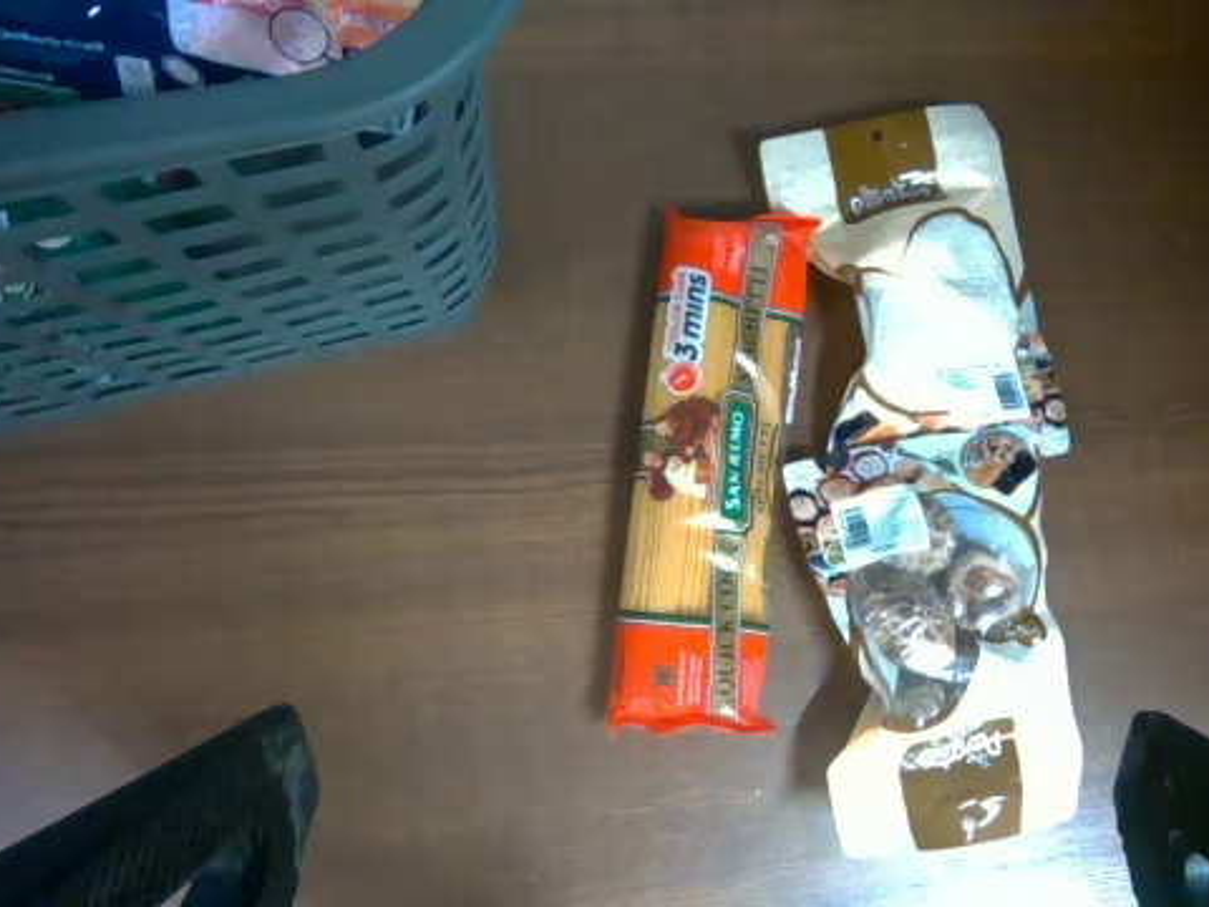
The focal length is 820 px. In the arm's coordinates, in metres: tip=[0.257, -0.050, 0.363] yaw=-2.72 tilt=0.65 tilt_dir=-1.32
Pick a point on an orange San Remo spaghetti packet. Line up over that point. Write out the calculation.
Orange San Remo spaghetti packet: at (729, 323)
Spot straight below the gripper: (635, 656)
Offset right in the picture ~ 0.048 m
Offset up in the picture ~ 0.183 m
Picture right, in the arm's axes = (cos(yaw), sin(yaw)) = (cos(-2.72), sin(-2.72)) = (-0.912, -0.409)
Picture up, in the arm's axes = (-sin(yaw), cos(yaw)) = (0.409, -0.912)
Move = offset right * picture right + offset up * picture up = 0.048 * (-0.912, -0.409) + 0.183 * (0.409, -0.912) = (0.031, -0.187) m
Target = tip + move = (0.257, -0.050) + (0.031, -0.187) = (0.288, -0.237) m
Distance to move = sqrt(0.031**2 + (-0.187)**2) = 0.190 m
Lined up already (within 0.02 m)? 0.190 >= 0.02, so no
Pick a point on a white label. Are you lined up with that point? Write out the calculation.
White label: at (880, 517)
Spot straight below the gripper: (635, 656)
Offset right in the picture ~ 0.136 m
Offset up in the picture ~ 0.077 m
Picture right, in the arm's axes = (cos(yaw), sin(yaw)) = (cos(-2.72), sin(-2.72)) = (-0.912, -0.409)
Picture up, in the arm's axes = (-sin(yaw), cos(yaw)) = (0.409, -0.912)
Move = offset right * picture right + offset up * picture up = 0.136 * (-0.912, -0.409) + 0.077 * (0.409, -0.912) = (-0.093, -0.126) m
Target = tip + move = (0.257, -0.050) + (-0.093, -0.126) = (0.164, -0.176) m
Distance to move = sqrt((-0.093)**2 + (-0.126)**2) = 0.157 m
Lined up (within 0.02 m)? 0.157 >= 0.02, so no
